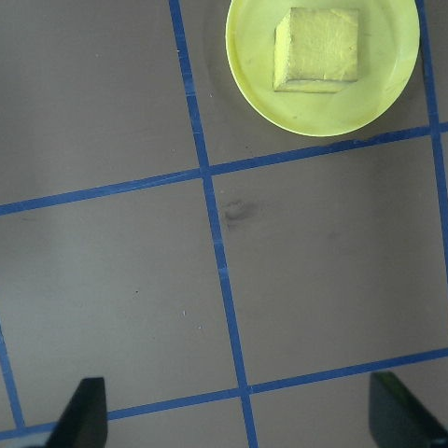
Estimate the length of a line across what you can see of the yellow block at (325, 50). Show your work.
True size ≈ 7.5 cm
Opposite edges: (274, 49), (357, 51)
Apparent size = √((357 − 274)² + (51 − 49)²) = 83 px
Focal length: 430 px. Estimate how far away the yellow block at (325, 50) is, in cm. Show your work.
Distance = focal length × true size / apparent size = 430 × 7.5 / 83 = 38.9 cm
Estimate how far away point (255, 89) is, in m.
0.43
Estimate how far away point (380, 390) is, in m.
0.14
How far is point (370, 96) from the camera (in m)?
0.43
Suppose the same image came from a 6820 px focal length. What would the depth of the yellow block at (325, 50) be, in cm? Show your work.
Distance = focal length × true size / apparent size = 6820 × 7.5 / 83 = 616.3 cm
